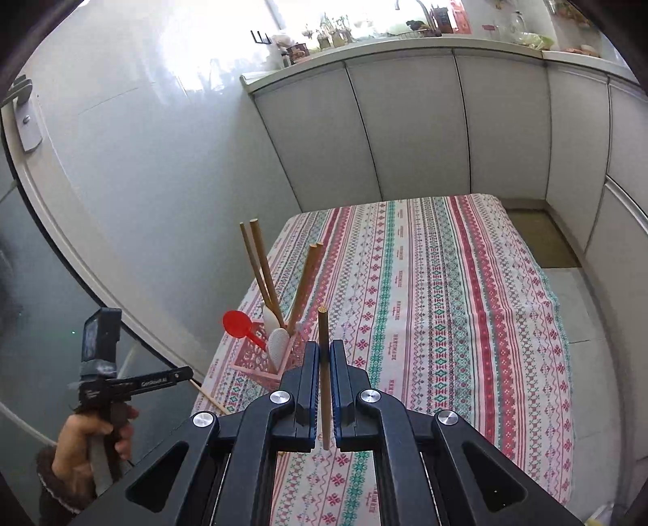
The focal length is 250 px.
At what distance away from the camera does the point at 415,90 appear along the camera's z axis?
0.653 m

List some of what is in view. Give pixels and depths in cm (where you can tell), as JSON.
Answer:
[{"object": "cluttered counter", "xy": [364, 36]}, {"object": "holder", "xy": [258, 355], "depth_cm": 33.6}, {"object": "upright wooden chopstick", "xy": [322, 331]}]

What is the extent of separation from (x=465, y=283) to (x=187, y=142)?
0.770 metres

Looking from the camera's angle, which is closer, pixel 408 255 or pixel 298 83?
pixel 408 255

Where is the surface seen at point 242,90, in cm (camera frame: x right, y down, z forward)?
(-32.8, -77.5, 73.0)

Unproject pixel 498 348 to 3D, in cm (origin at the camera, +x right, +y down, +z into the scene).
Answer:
(24.7, 9.1, 28.6)

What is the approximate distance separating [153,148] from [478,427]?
0.841 metres

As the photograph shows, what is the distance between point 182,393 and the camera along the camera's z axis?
0.434 metres

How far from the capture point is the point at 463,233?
46.3 centimetres

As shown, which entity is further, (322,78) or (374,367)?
(322,78)

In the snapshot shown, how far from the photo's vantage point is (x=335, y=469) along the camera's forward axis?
0.833 feet

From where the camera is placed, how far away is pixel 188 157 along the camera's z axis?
0.564m

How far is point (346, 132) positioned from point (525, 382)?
3.212 feet

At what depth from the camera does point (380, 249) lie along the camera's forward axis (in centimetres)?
51.0

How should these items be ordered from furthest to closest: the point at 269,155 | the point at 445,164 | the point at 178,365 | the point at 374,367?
the point at 269,155 → the point at 445,164 → the point at 178,365 → the point at 374,367

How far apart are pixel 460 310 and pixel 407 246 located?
0.187 m

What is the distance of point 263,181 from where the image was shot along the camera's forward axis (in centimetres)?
90.6

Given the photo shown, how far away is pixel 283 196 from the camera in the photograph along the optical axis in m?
1.049
